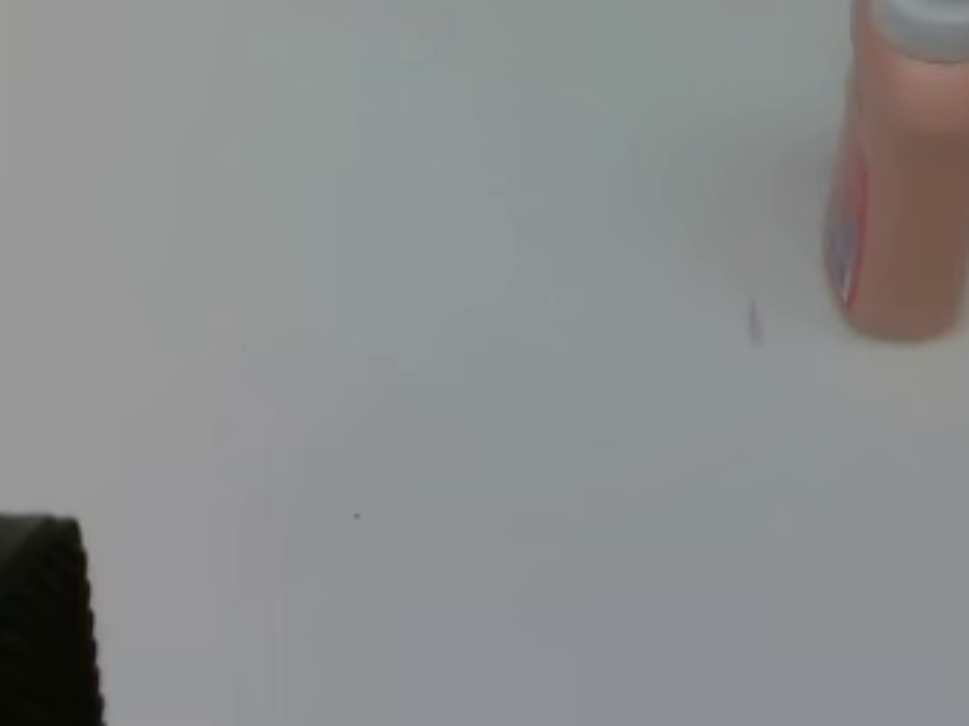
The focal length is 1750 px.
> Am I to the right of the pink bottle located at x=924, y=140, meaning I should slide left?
No
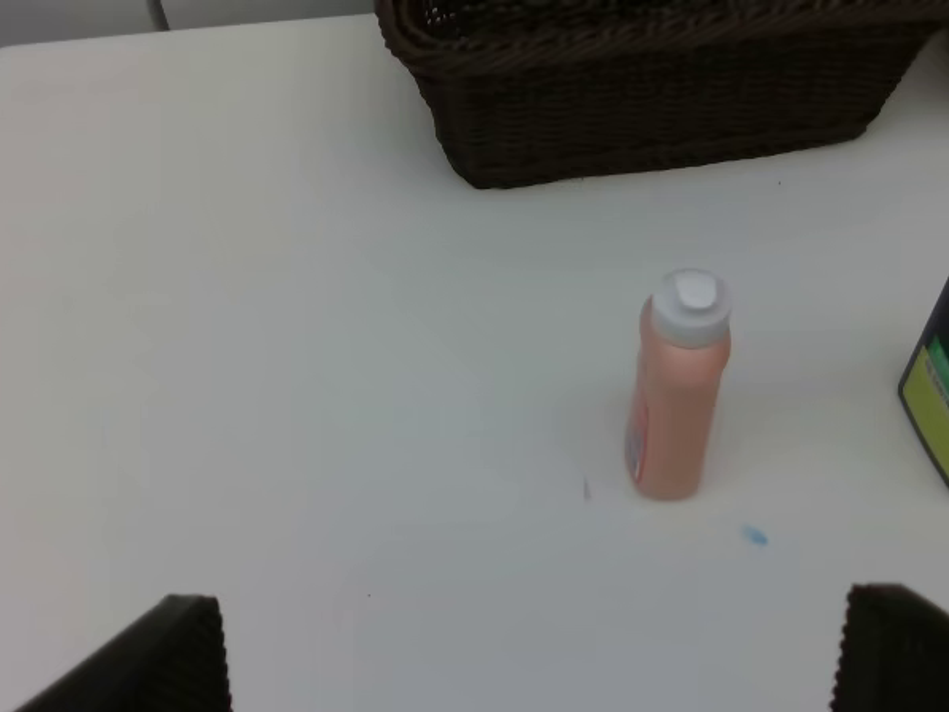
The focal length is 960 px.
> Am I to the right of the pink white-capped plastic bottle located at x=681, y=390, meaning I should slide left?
No
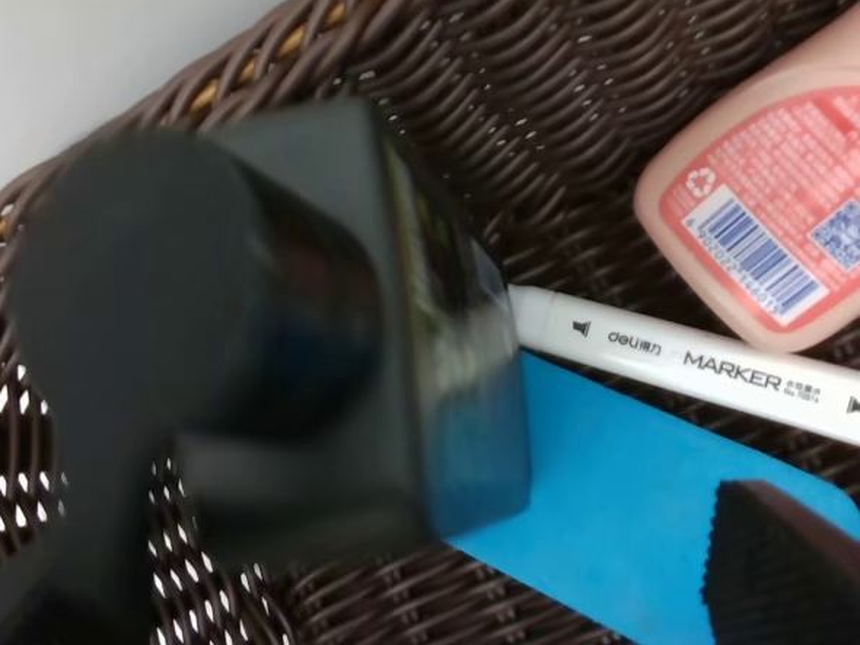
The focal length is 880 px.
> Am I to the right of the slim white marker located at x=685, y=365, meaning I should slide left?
No
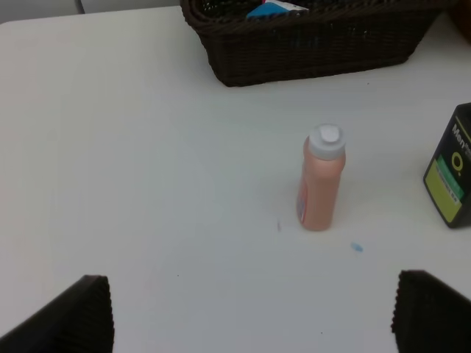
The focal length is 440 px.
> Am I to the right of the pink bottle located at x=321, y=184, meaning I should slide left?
No
